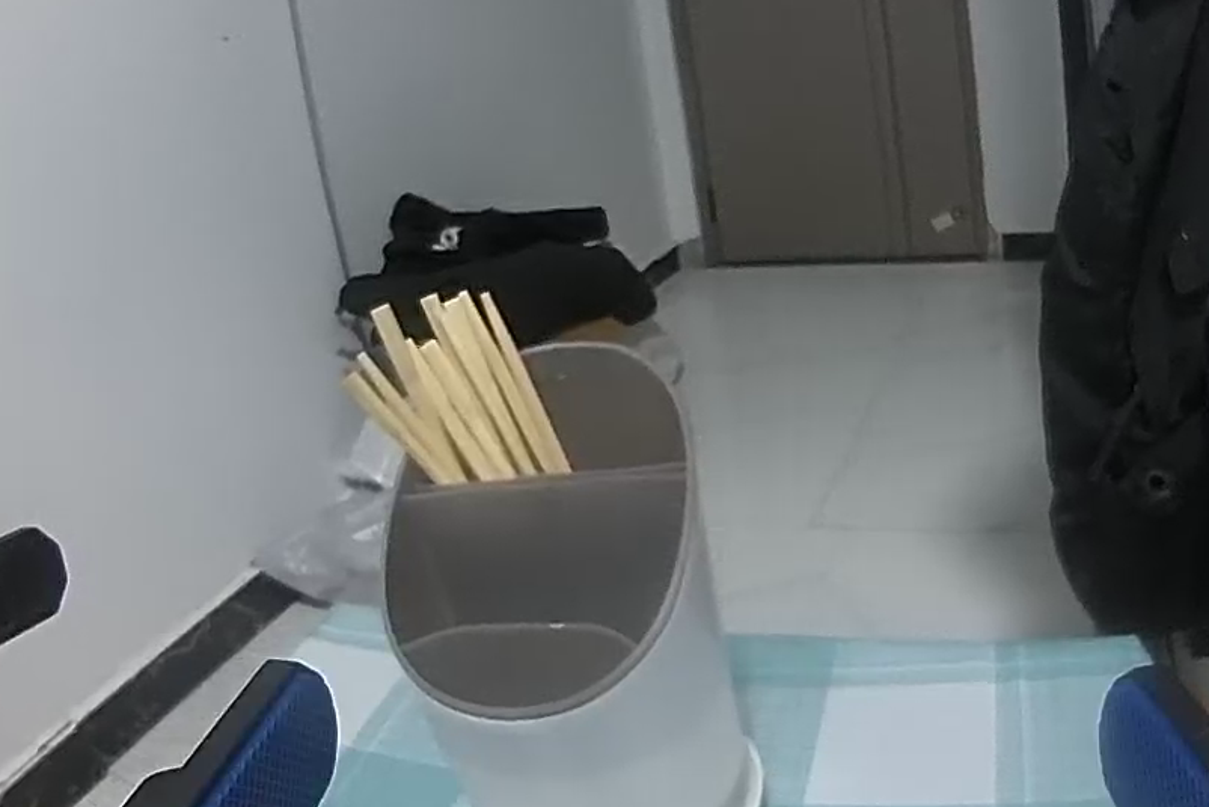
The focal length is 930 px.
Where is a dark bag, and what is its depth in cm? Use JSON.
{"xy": [1163, 549], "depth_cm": 52.0}
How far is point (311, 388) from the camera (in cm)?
139.2
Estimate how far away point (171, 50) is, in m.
1.071
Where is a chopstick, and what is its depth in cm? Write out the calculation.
Pixel: (468, 412)
Endpoints: (384, 430), (526, 367)
Size in the image = sqrt((526 - 384)**2 + (430 - 367)**2) = 155 px
Physical size ~ 5.7 cm
Depth = focal length * physical size / size in the image = 930 * 5.7 / 155 = 34.2 cm
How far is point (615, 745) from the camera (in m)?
0.266
